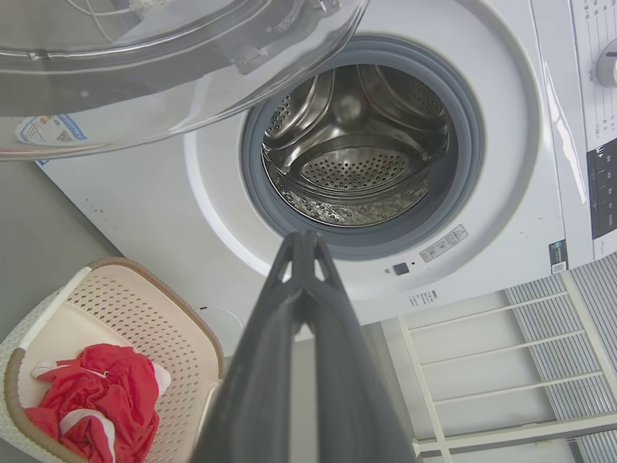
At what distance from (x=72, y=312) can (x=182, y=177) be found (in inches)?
10.97

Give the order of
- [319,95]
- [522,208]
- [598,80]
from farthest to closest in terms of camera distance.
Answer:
1. [319,95]
2. [522,208]
3. [598,80]

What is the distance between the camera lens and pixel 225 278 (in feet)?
1.937

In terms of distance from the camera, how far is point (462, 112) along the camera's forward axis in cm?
40.2

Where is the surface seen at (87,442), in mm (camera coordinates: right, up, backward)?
(-261, -248, -364)

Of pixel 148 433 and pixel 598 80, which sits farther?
pixel 148 433

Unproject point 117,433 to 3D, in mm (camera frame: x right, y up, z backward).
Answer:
(-251, -265, -409)

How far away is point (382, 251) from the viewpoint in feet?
1.782

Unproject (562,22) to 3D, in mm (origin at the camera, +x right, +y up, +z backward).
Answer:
(280, 231, -327)

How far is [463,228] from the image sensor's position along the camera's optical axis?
500 millimetres

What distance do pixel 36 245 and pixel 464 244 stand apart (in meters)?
0.683

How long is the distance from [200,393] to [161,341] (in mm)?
112

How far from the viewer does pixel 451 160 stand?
1.490 ft

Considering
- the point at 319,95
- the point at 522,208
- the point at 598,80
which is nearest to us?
the point at 598,80

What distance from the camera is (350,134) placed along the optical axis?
2.649ft

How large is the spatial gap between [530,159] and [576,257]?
0.659 feet

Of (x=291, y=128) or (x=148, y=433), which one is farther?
(x=291, y=128)

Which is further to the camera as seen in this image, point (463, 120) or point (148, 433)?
point (148, 433)

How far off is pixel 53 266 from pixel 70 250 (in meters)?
0.040

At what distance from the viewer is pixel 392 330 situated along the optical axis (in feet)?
6.546

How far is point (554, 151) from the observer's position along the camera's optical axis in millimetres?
405

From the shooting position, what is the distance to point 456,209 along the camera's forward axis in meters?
0.483

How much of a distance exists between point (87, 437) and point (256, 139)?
0.428 m
